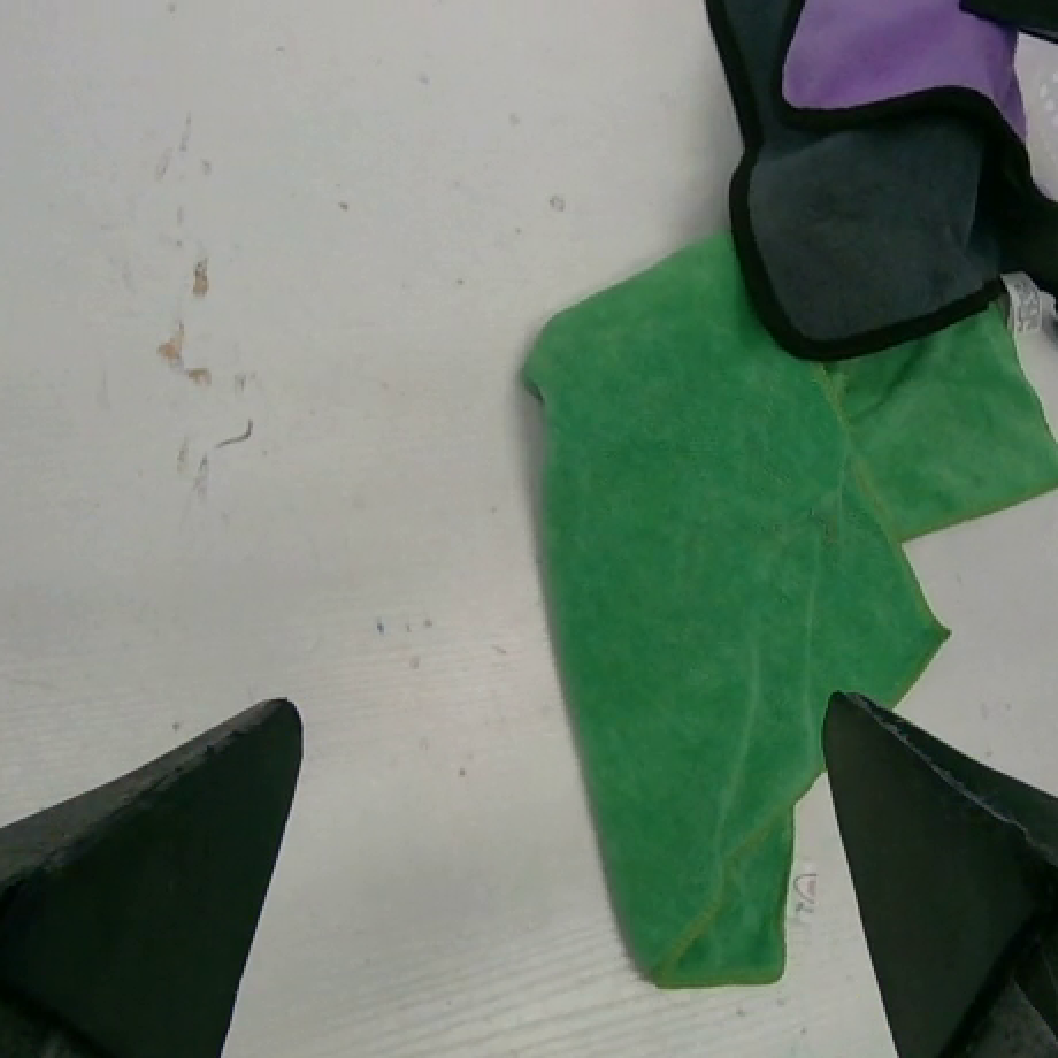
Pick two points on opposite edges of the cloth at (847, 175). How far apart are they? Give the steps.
True size ≈ 14.8 cm
Edge pixels: (731, 181), (1028, 166)
Size in pixels = √((1028 - 731)² + (181 - 166)²) = 297 px
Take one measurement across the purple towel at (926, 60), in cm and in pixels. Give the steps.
True size ≈ 11.3 cm
Edge pixels: (791, 44), (1015, 72)
Size in pixels = √((1015 - 791)² + (72 - 44)²) = 226 px
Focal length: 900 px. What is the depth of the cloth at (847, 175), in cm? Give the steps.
Depth = focal length · true size / size in pixels = 900 · 14.8 / 297 = 44.8 cm
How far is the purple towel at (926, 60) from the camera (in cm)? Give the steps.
Depth = focal length · true size / size in pixels = 900 · 11.3 / 226 = 45.0 cm
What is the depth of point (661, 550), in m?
0.379
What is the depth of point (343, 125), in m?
0.389
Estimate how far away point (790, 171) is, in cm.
42.6
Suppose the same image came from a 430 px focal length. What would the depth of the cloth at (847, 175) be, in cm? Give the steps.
Depth = focal length · true size / size in pixels = 430 · 14.8 / 297 = 21.4 cm
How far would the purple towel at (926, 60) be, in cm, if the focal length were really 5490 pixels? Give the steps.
Depth = focal length · true size / size in pixels = 5490 · 11.3 / 226 = 274.5 cm
